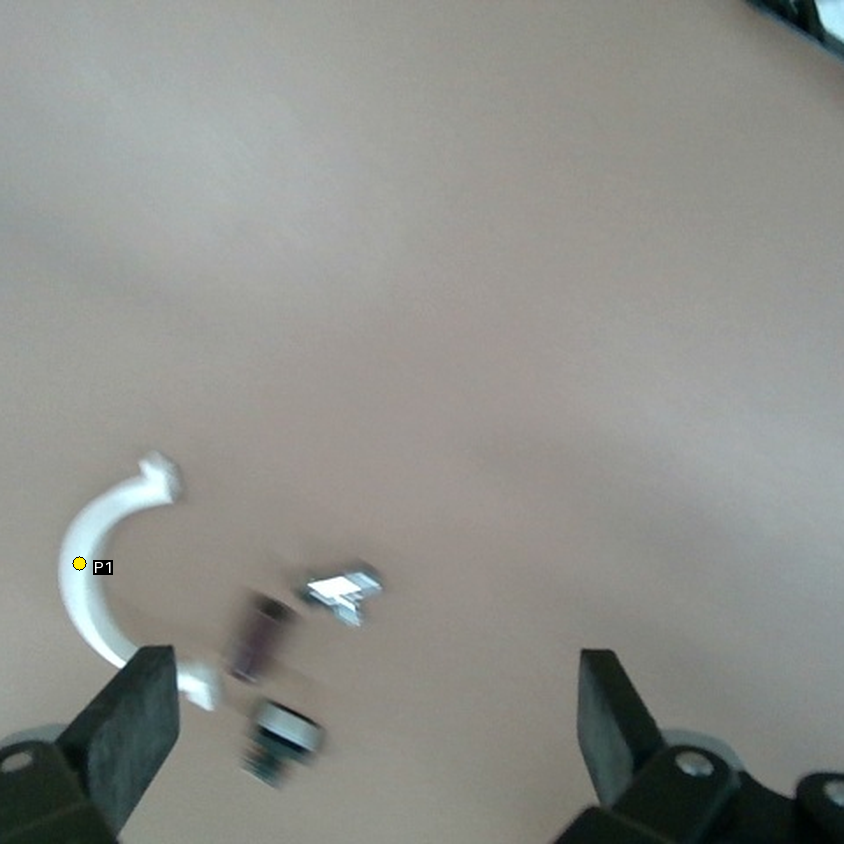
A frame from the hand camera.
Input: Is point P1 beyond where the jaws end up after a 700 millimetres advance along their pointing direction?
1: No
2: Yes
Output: 1: No
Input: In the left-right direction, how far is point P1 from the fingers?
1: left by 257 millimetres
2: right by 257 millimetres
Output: 1: left by 257 millimetres
